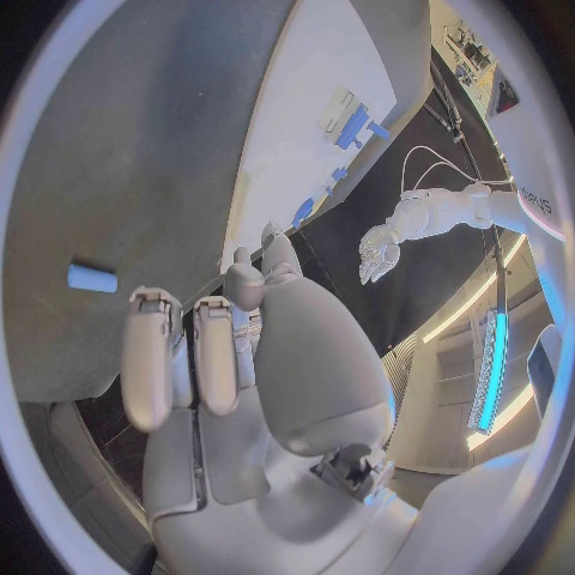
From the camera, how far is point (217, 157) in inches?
It's roughly 4.9 inches from the lens.

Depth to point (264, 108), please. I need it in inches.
Approximately 4.3 inches.

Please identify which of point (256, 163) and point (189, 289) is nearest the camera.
Point (256, 163) is the nearer one.

